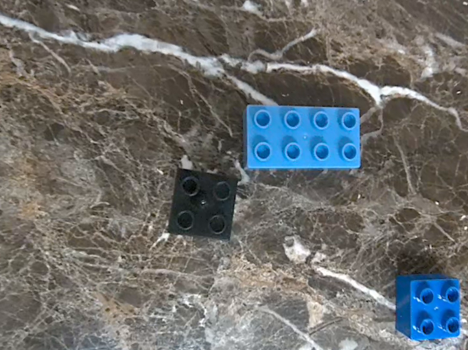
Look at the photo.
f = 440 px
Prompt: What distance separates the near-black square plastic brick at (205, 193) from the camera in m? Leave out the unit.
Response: 0.22

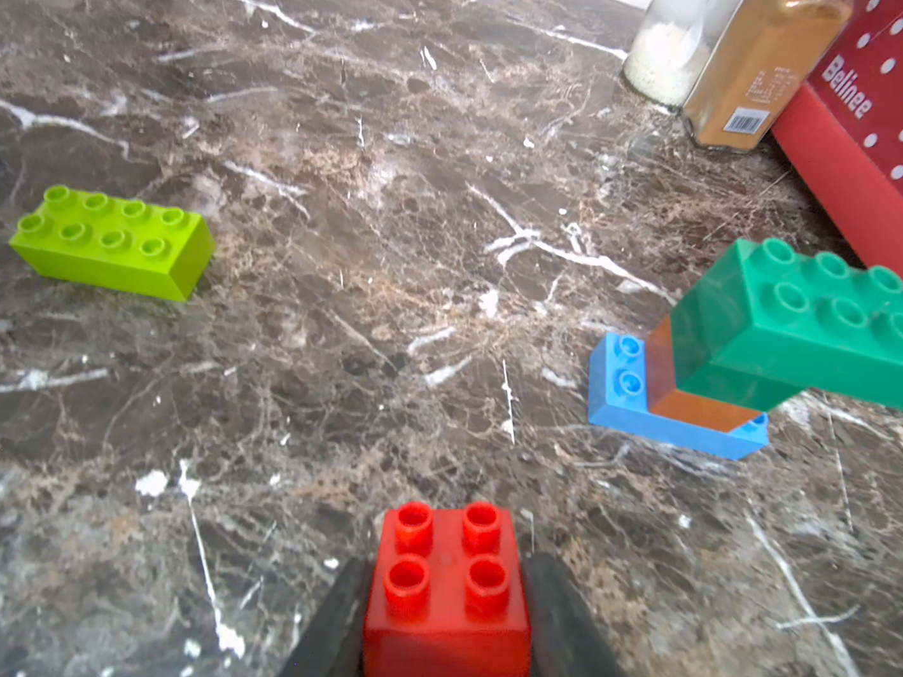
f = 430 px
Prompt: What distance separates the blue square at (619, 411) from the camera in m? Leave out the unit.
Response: 0.17

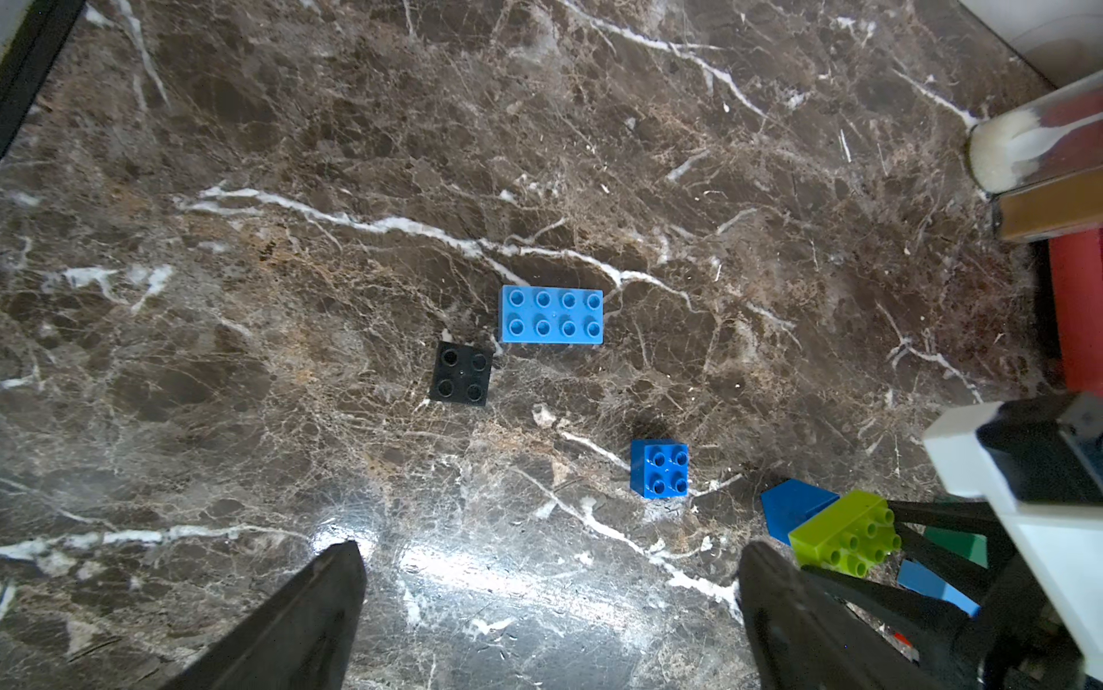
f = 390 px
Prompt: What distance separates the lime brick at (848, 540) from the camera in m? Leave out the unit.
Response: 0.23

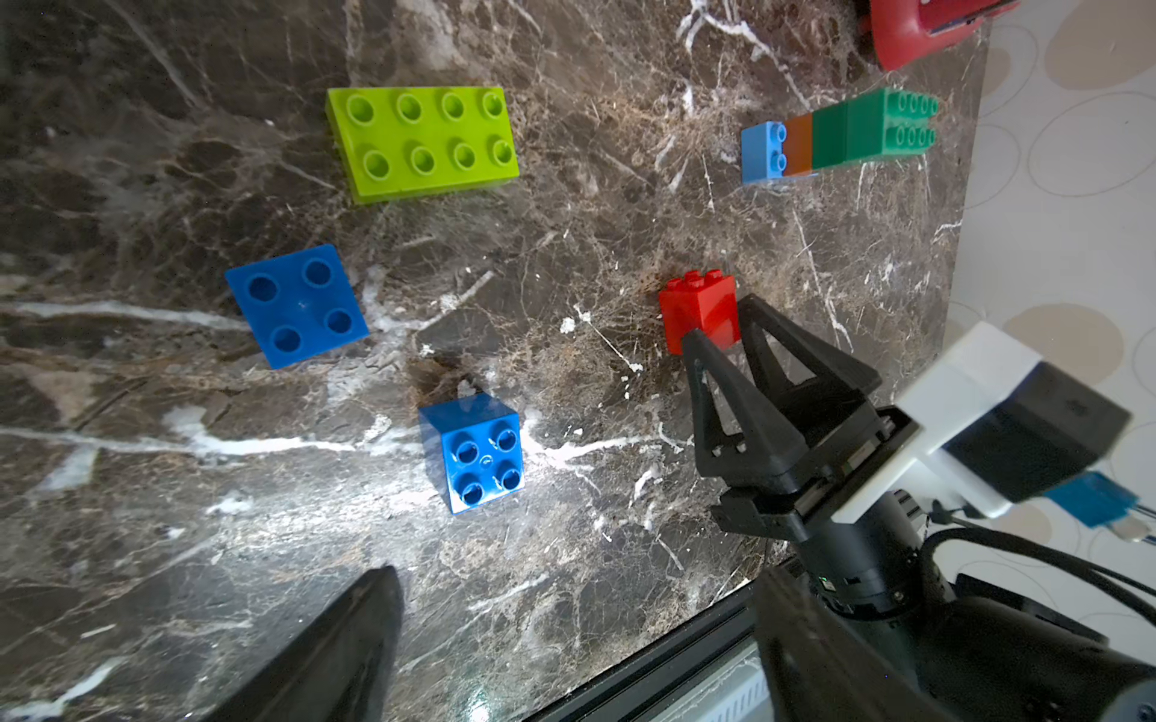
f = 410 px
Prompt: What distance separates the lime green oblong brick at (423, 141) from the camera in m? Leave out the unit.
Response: 0.15

